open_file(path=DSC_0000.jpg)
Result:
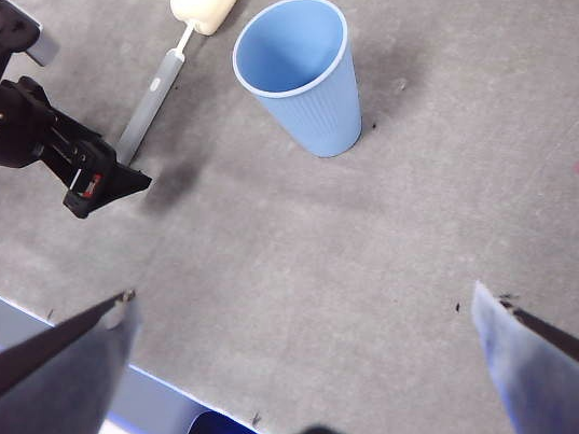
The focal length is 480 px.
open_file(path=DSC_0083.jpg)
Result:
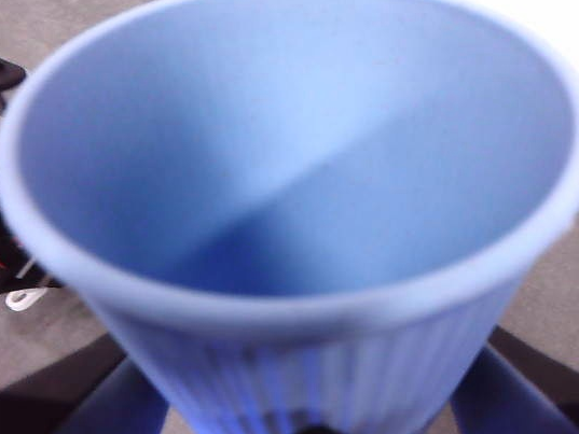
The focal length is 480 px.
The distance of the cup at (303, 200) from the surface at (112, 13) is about 744 mm.
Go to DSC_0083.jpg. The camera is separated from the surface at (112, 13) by 749 mm.
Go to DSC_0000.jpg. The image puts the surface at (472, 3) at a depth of 415 mm.
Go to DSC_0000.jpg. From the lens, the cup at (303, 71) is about 401 mm away.
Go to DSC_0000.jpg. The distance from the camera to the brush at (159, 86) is 492 mm.
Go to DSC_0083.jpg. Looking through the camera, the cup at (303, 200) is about 127 mm away.
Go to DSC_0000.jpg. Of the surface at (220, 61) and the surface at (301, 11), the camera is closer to the surface at (301, 11).
